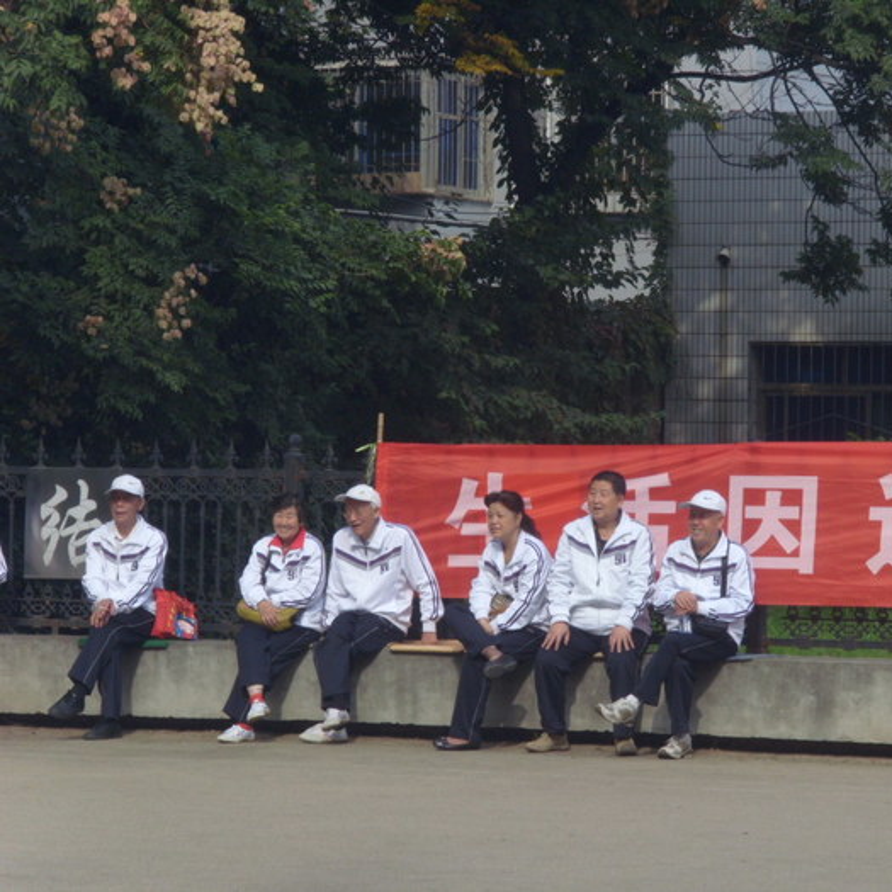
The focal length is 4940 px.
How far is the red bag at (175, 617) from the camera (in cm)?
2546.7
